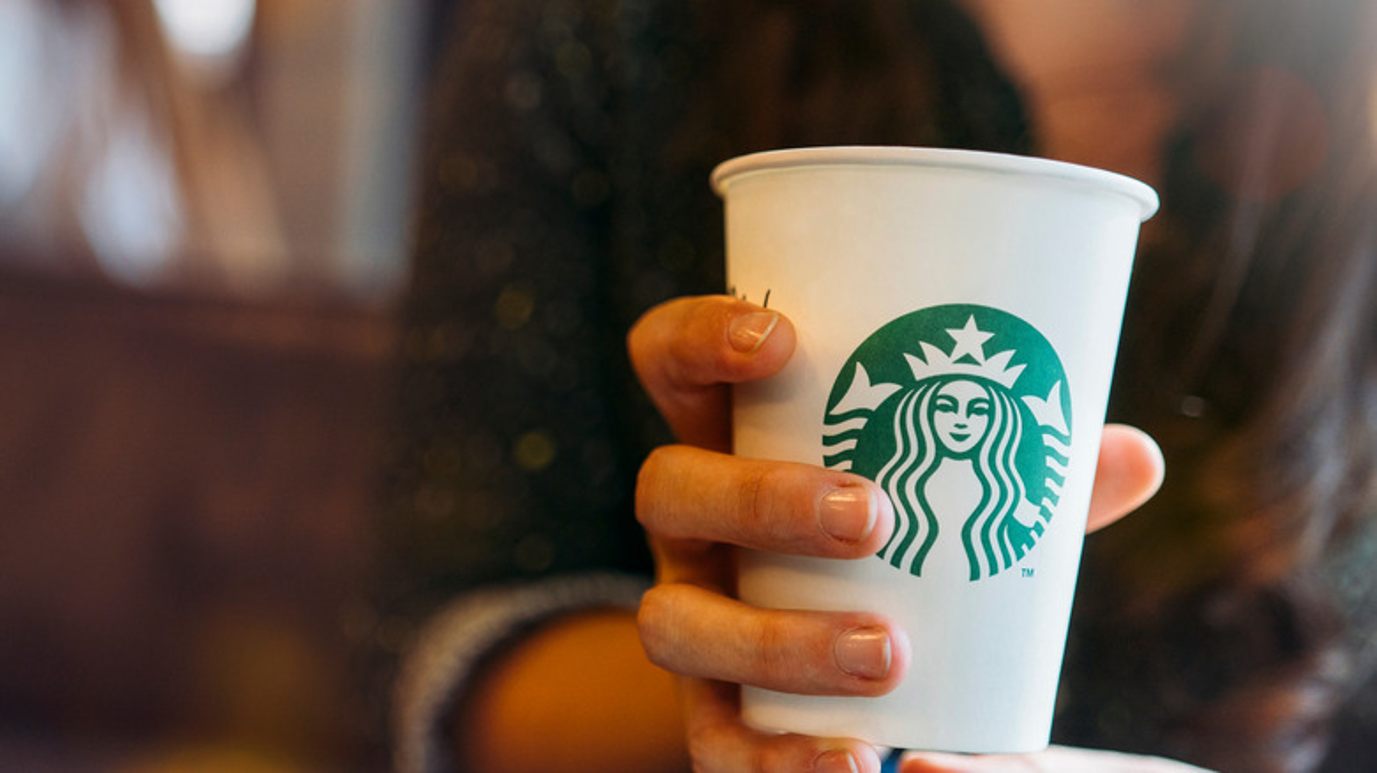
Measured across, the starbucks cup at (936, 412) comes to 78 mm.
In reality, between the cup lip and the starbucks cup at (936, 412), the bigger object is the starbucks cup.
